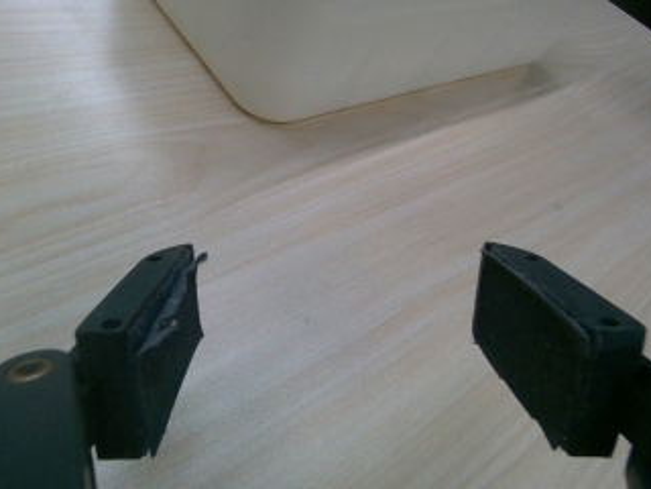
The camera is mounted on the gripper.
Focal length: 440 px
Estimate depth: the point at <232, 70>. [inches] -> 8.1 in, roughly.
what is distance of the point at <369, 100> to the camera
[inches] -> About 9.9 in from the camera.
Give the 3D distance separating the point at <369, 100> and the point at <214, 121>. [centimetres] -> It's about 9.1 cm.
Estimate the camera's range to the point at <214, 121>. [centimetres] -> Close to 21.0 cm.
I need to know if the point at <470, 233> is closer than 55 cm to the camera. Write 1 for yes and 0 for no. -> 1
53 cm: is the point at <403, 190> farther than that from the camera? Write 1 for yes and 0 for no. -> 0
